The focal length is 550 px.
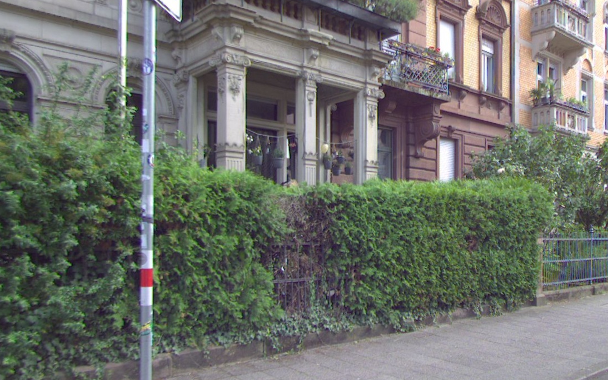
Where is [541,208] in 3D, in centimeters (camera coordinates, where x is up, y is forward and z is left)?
(-29, 913, -411)

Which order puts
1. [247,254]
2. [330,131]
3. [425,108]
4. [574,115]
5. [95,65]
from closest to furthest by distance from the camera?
[95,65] → [247,254] → [330,131] → [425,108] → [574,115]

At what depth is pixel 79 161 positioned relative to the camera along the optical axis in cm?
464

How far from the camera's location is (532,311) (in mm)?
8656

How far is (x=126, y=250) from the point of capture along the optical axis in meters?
5.06

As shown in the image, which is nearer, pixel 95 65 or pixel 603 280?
pixel 95 65

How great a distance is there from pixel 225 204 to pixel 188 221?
1.42ft

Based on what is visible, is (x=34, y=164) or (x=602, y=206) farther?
(x=602, y=206)

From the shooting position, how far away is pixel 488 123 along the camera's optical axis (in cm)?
1893

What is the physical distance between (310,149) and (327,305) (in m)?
7.52

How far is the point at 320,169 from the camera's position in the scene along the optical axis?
1381 centimetres

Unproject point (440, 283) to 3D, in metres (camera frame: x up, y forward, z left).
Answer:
(-1.29, 7.74, -1.97)

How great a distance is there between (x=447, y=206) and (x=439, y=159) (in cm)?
968

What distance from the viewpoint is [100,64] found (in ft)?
17.1

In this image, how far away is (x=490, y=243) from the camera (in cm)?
854

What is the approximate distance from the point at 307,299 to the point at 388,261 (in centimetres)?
129

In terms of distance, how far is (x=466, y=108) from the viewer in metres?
17.9

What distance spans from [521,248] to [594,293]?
3.02 meters

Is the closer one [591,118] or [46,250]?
[46,250]

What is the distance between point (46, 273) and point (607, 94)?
26736 millimetres

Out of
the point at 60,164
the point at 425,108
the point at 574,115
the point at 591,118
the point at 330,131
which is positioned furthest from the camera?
the point at 591,118

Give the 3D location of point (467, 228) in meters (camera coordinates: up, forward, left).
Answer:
(-0.55, 8.13, -2.48)

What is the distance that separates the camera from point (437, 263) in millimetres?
7730
